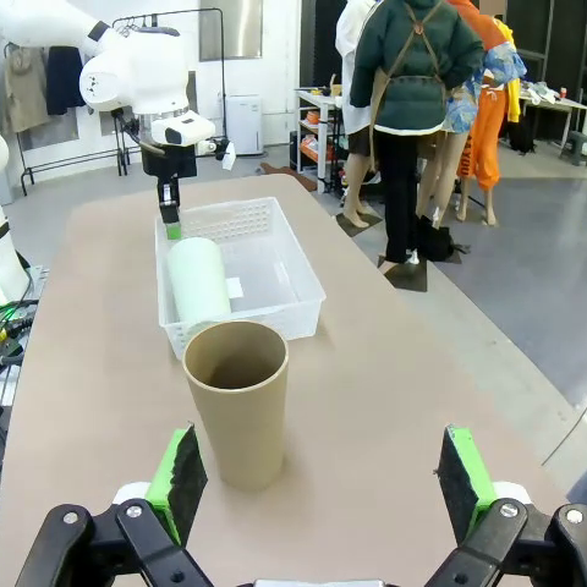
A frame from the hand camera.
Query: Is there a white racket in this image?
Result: No
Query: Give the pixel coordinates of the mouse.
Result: Not visible
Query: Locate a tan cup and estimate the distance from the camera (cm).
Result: (236, 415), 33.7 centimetres
